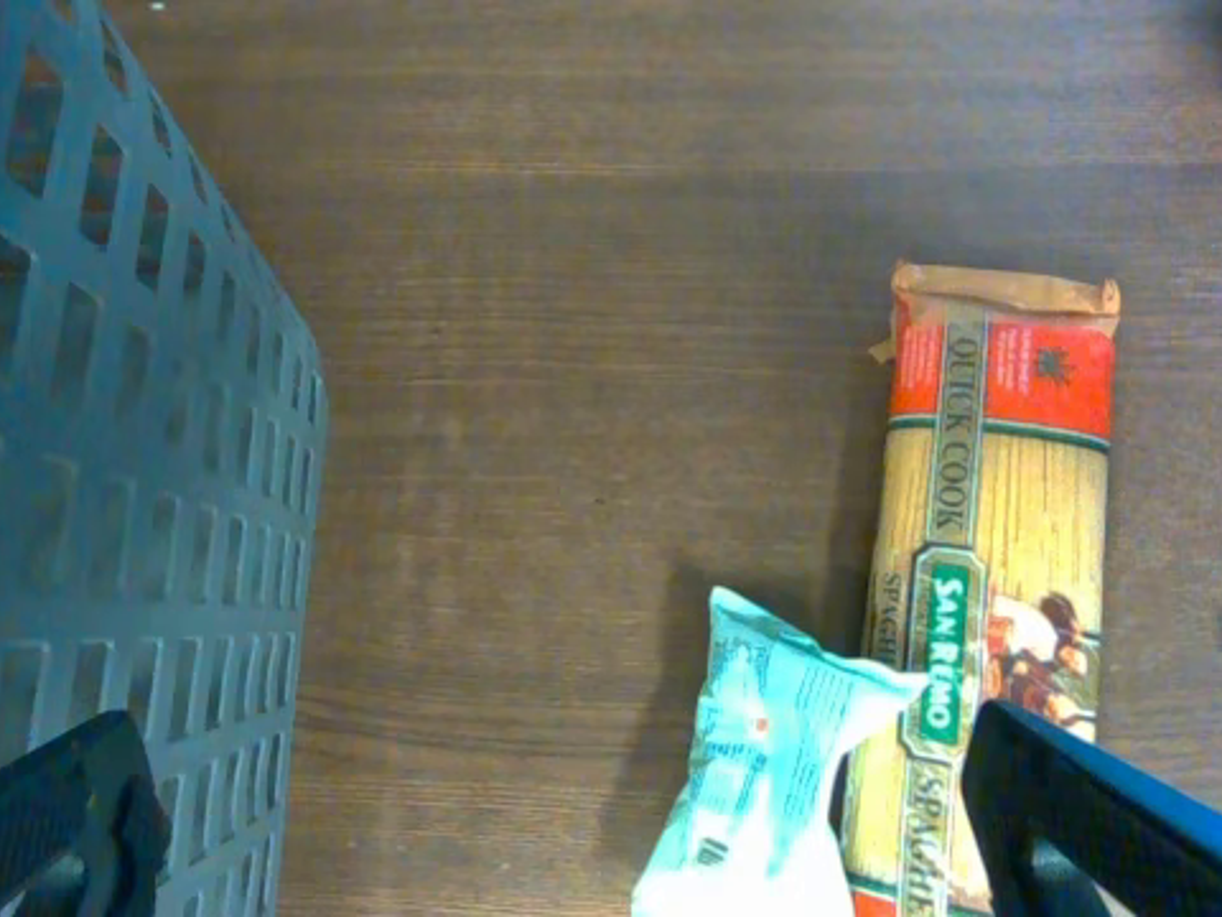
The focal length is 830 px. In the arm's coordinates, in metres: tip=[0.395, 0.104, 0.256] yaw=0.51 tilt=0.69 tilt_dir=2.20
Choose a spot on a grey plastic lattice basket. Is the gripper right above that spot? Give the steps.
Grey plastic lattice basket: pixel (64, 569)
Where the gripper would land: (624, 683)
Gap right in the picture: about -0.108 m
Gap up in the picture: about 0.027 m
Picture right, in the arm's axes = (cos(yaw), sin(yaw)) = (cos(0.51), sin(0.51)) = (0.873, 0.488)
Picture up, in the arm's axes = (-sin(yaw), cos(yaw)) = (-0.488, 0.873)
Move = gap right * picture right + gap up * picture up = -0.108 * (0.873, 0.488) + 0.027 * (-0.488, 0.873) = (-0.107, -0.029) m
Target = tip + move = (0.395, 0.104) + (-0.107, -0.029) = (0.288, 0.075) m
Length of the move = sqrt((-0.107)^2 + (-0.029)^2) = 0.111 m
Lined up (within 0.02 m)? 0.111 >= 0.02, so no
